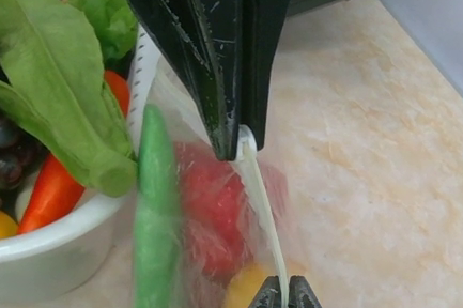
Q: If you swept your gaze across the photo from one side edge to the other, which edge, right or left, should you start from to reach the white basket at (x=43, y=277) as early as possible? Answer in JSON.
A: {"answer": "left"}
Q: On a round trip from its current spot to the long green pod at (x=156, y=235) and back, does the gripper's outbound leg head left in the camera view? Answer in JSON.
A: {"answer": "yes"}
